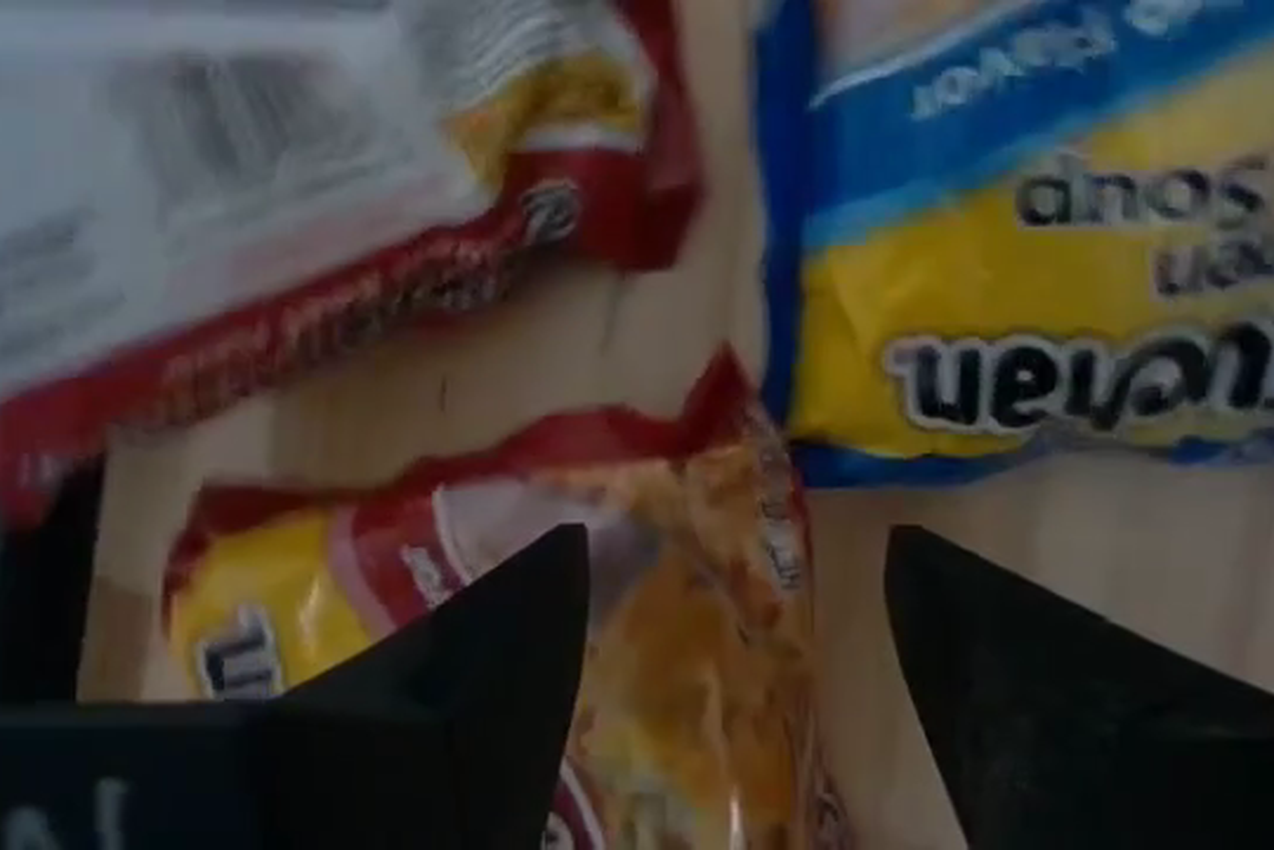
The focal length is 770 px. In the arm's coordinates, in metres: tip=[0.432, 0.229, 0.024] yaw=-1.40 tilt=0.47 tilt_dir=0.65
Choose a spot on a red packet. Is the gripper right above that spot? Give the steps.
Red packet: pixel (279, 190)
Where the gripper would land: (755, 563)
Gap right in the image ≈ -0.062 m
Gap up in the image ≈ 0.052 m
Image right, in the arm's axes = (cos(yaw), sin(yaw)) = (cos(-1.40), sin(-1.40)) = (0.170, -0.985)
Image up, in the arm's axes = (-sin(yaw), cos(yaw)) = (0.985, 0.170)
Move = gap right × image right + gap up × image up = -0.062 × (0.170, -0.985) + 0.052 × (0.985, 0.170) = (0.041, 0.070) m
Target = tip + move = (0.432, 0.229) + (0.041, 0.070) = (0.473, 0.299) m
Length of the move = √(0.041² + 0.070²) = 0.081 m
Lined up (within 0.02 m)? 0.081 ≥ 0.02, so no
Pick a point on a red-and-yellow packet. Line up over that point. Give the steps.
Red-and-yellow packet: pixel (678, 638)
Where the gripper would land: (755, 563)
Gap right in the image ≈ -0.011 m
Gap up in the image ≈ -0.011 m
Image right, in the arm's axes = (cos(yaw), sin(yaw)) = (cos(-1.40), sin(-1.40)) = (0.170, -0.985)
Image up, in the arm's axes = (-sin(yaw), cos(yaw)) = (0.985, 0.170)
Move = gap right × image right + gap up × image up = -0.011 × (0.170, -0.985) + (-0.011) × (0.985, 0.170) = (-0.013, 0.009) m
Target = tip + move = (0.432, 0.229) + (-0.013, 0.009) = (0.419, 0.238) m
Length of the move = √((-0.013)² + 0.009²) = 0.016 m
Lined up before the move (within 0.02 m)? 0.016 < 0.02, so yes
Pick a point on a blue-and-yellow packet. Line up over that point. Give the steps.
Blue-and-yellow packet: pixel (1102, 263)
Where the gripper would land: (755, 563)
Gap right in the image ≈ 0.046 m
Gap up in the image ≈ 0.039 m
Image right, in the arm's axes = (cos(yaw), sin(yaw)) = (cos(-1.40), sin(-1.40)) = (0.170, -0.985)
Image up, in the arm's axes = (-sin(yaw), cos(yaw)) = (0.985, 0.170)
Move = gap right × image right + gap up × image up = 0.046 × (0.170, -0.985) + 0.039 × (0.985, 0.170) = (0.046, -0.039) m
Target = tip + move = (0.432, 0.229) + (0.046, -0.039) = (0.478, 0.190) m
Length of the move = √(0.046² + (-0.039)²) = 0.060 m
Lined up before the move (within 0.02 m)? 0.060 ≥ 0.02, so no
